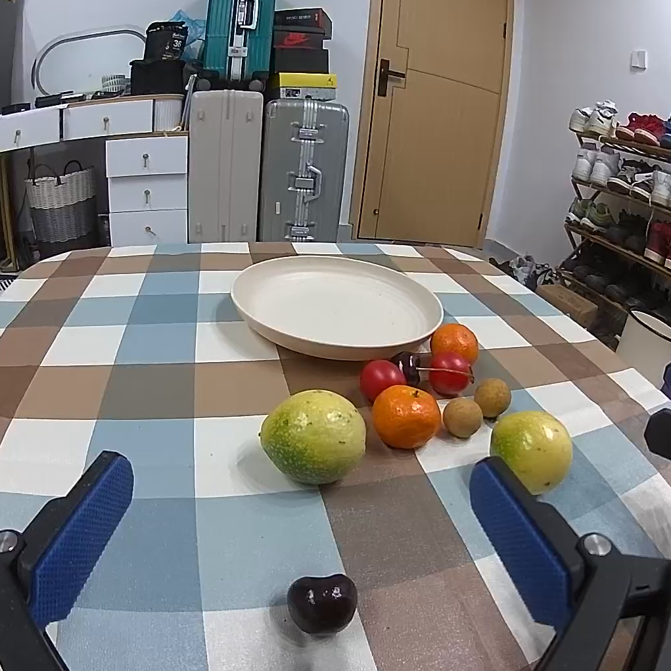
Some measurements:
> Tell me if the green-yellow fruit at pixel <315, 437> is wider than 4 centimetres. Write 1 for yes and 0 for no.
1
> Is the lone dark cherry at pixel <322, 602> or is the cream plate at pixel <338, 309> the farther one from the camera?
My answer is the cream plate.
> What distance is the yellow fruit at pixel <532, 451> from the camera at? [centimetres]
Maybe 21.2 centimetres.
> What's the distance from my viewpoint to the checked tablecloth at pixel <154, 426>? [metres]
Estimated at 0.270 metres.
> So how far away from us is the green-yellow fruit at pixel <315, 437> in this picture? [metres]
0.213 metres or so.
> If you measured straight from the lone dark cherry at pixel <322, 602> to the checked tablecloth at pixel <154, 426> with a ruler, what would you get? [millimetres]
Around 175 millimetres, point to point.
